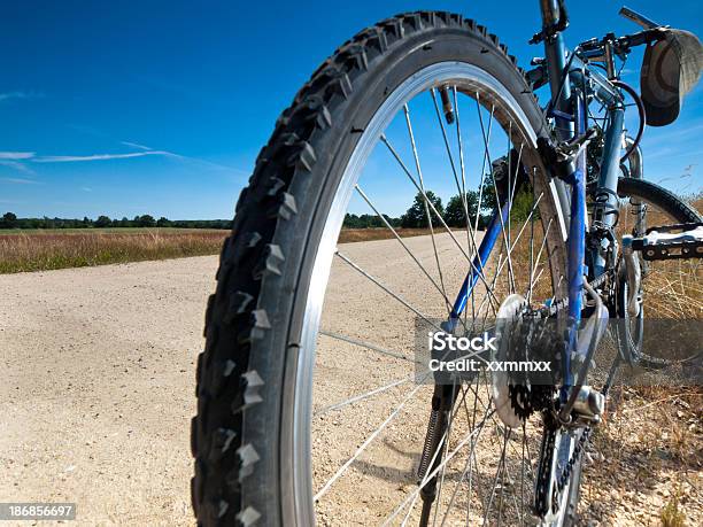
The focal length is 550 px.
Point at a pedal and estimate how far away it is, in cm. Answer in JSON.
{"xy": [670, 242], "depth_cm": 76.2}
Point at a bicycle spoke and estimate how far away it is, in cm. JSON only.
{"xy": [424, 193], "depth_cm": 54.5}
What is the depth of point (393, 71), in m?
0.433
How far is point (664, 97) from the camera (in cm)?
112.1
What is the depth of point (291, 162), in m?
0.379
